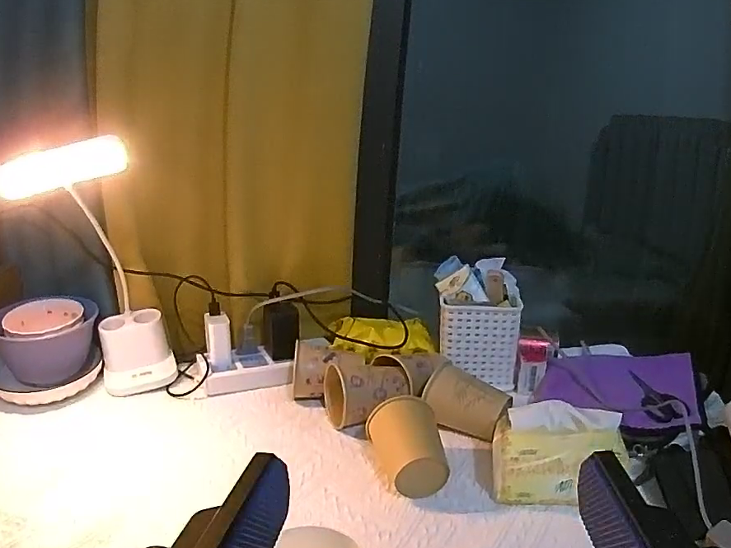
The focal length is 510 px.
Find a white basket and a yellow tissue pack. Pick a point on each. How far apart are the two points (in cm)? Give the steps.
White basket: pixel (479, 336), depth ≈ 62.5 cm
Yellow tissue pack: pixel (543, 444), depth ≈ 44.0 cm
Gap in the image plane ≈ 10.2 cm
Depth gap = 62.5 − 44.0 = 18.5 cm
Total distance = √(gap in the image plane² + depth gap²) = √(10.2² + 18.5²) = 21.1 cm
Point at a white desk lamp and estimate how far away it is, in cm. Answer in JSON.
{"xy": [140, 362], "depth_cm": 58.8}
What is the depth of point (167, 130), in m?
0.528
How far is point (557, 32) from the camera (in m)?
0.728
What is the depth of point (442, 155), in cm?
71.7
